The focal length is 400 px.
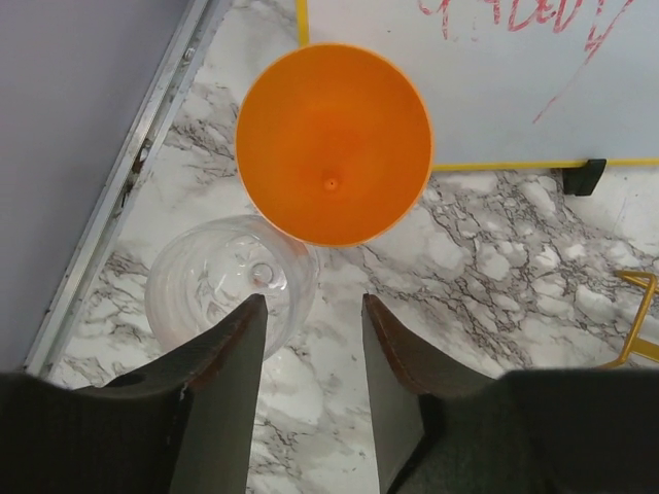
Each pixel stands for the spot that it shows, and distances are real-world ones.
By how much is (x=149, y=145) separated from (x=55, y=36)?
0.105 m

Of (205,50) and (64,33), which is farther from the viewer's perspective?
(205,50)

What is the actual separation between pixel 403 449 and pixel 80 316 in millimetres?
346

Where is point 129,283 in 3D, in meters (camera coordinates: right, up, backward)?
(-0.168, -0.026, -0.330)

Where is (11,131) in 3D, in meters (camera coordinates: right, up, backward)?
(-0.202, 0.076, -0.251)

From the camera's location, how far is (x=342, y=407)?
0.335 metres

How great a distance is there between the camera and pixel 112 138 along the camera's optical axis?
1.111ft

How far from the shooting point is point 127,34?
305mm

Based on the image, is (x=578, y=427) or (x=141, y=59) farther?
(x=141, y=59)

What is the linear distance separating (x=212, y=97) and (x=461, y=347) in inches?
11.42

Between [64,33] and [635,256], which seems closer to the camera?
[64,33]

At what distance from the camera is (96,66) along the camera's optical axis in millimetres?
291

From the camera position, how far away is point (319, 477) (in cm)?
33.6

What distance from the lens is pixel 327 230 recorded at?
19.1 centimetres

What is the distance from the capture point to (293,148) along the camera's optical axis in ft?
0.734

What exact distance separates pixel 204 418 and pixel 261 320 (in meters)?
0.059

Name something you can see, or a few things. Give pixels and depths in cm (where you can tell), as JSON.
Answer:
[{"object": "clear glass", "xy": [232, 283]}, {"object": "whiteboard", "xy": [462, 73], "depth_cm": 24.4}, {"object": "marble table", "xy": [494, 268], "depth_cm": 33.3}]

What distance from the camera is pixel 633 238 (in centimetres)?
33.4
